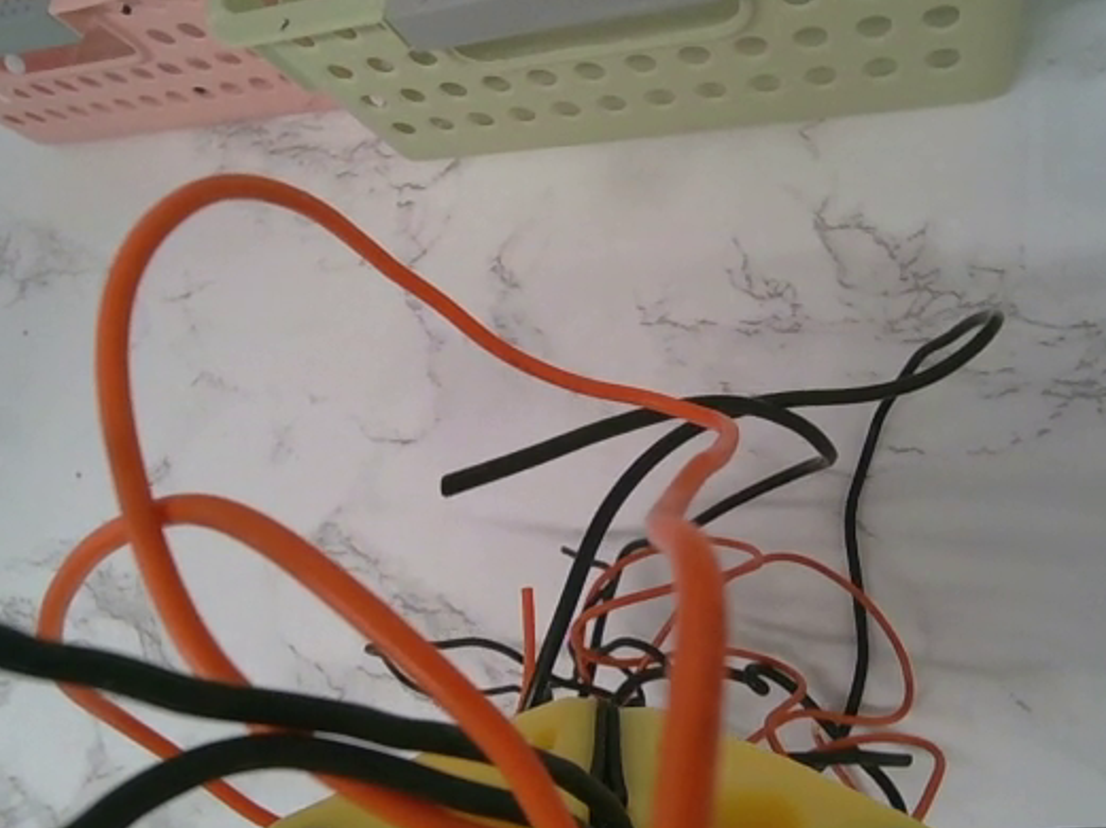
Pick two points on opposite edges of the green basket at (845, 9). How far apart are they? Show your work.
Physical size ~ 20.0 cm
Edges: (217, 33), (1017, 33)
Apparent size = 1017 - 217 = 800 px
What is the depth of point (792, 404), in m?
0.217
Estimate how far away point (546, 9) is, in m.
0.184
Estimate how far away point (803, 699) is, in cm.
19.5
